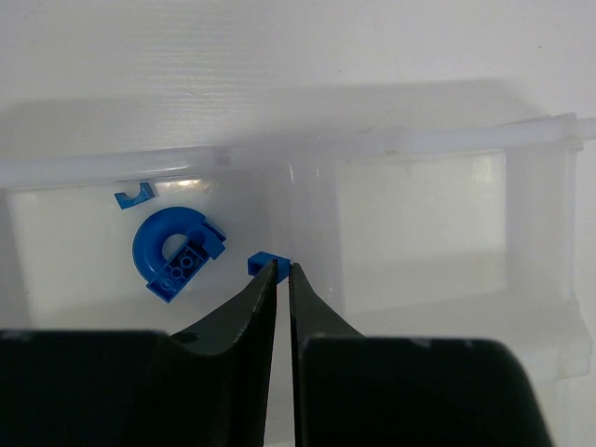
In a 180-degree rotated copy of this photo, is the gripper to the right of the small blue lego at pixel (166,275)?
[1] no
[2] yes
[1]
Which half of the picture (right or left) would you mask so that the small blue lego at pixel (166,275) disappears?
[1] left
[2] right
[1]
